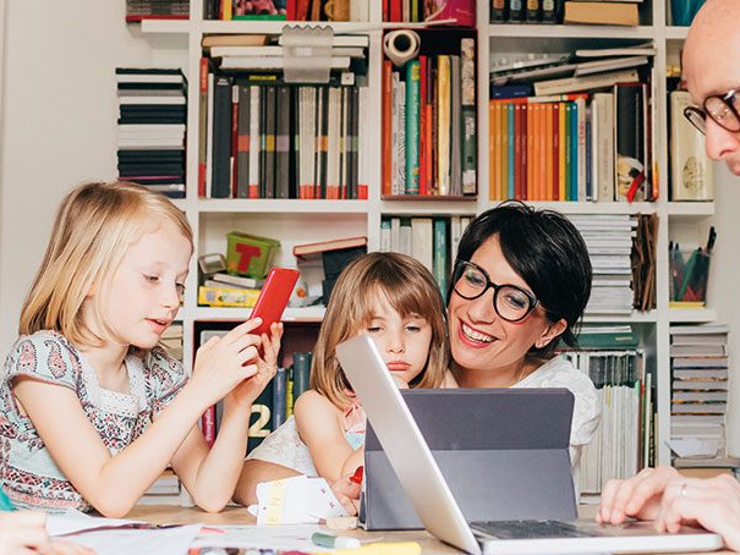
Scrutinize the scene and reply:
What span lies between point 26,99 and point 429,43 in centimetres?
120

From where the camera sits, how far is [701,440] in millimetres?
3255

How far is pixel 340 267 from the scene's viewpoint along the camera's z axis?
3.26 metres

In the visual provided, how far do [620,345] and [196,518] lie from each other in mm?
1850

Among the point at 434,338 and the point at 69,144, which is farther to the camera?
the point at 69,144

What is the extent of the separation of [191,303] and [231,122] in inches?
20.3

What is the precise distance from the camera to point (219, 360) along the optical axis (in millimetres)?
1744

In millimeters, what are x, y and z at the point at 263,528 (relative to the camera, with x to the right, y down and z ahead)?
(-131, 308, 1449)

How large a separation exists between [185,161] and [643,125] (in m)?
1.27

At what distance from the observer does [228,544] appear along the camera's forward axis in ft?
4.02

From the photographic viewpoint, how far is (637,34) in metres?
3.29

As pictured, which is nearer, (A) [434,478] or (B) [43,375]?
(A) [434,478]

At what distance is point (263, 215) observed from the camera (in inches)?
134

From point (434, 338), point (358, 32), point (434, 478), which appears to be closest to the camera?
point (434, 478)

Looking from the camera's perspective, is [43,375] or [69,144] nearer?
[43,375]

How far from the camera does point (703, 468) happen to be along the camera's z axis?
127 inches

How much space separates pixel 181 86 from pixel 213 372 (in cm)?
163

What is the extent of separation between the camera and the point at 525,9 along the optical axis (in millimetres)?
3294

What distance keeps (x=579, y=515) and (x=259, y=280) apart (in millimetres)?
1721

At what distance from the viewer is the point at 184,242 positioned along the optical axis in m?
1.90

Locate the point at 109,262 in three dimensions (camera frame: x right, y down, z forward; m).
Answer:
(-0.41, -0.02, 1.84)

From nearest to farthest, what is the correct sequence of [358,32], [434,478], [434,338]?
[434,478], [434,338], [358,32]

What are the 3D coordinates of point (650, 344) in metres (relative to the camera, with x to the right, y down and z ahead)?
(0.78, 0.18, 3.30)
